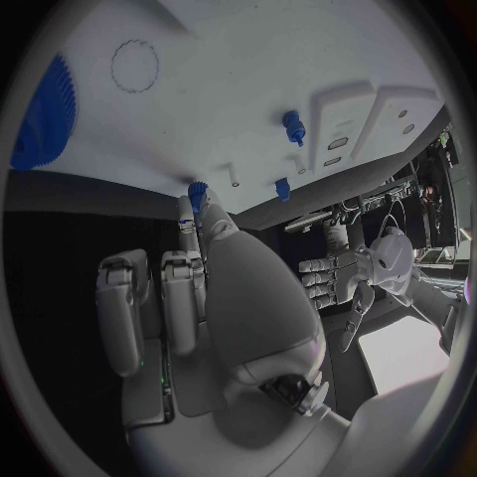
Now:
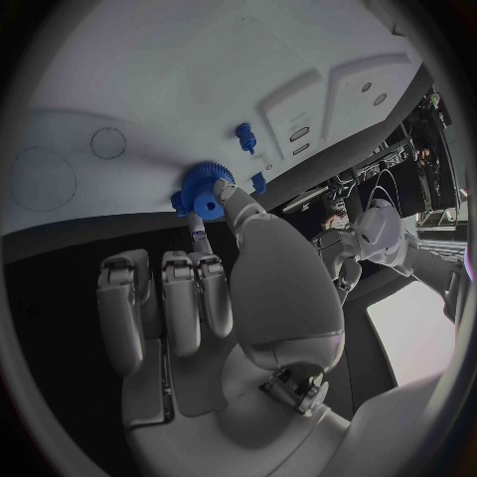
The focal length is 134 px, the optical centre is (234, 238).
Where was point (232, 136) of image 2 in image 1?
[277, 123]
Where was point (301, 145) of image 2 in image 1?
[334, 157]
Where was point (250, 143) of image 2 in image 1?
[299, 133]
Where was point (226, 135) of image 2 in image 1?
[271, 119]
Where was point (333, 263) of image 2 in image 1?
[347, 285]
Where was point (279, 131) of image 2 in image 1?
[323, 134]
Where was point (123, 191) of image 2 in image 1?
[133, 151]
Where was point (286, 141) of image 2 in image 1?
[324, 148]
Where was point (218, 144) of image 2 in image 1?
[261, 125]
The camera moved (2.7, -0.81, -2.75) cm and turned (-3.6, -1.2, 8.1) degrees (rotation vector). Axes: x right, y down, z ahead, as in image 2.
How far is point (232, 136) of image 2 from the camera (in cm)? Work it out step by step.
In image 1: (277, 123)
Lens distortion: too large to triangulate
Estimated depth ≈ 10.7 cm
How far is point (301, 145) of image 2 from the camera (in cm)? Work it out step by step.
In image 1: (334, 157)
Lens distortion: too large to triangulate
Estimated depth ≈ 15.5 cm
